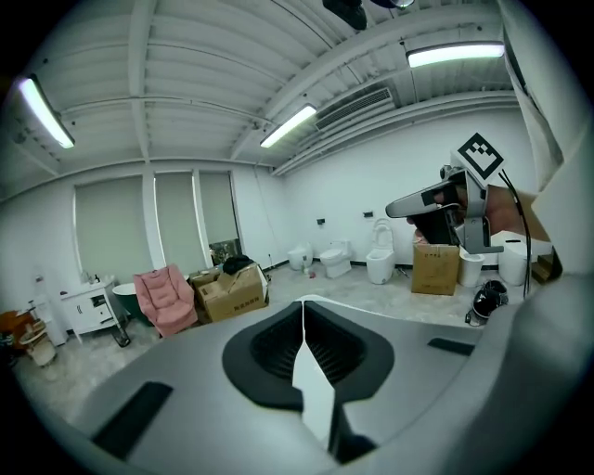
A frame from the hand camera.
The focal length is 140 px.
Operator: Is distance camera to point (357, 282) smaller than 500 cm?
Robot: Yep
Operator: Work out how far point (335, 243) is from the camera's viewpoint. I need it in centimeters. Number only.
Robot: 278
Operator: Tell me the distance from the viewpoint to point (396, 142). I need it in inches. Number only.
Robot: 71
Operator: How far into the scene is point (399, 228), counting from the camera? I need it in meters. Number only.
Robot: 2.12
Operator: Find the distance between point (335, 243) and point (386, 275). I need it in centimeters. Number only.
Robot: 116
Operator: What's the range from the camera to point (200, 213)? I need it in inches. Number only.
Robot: 94
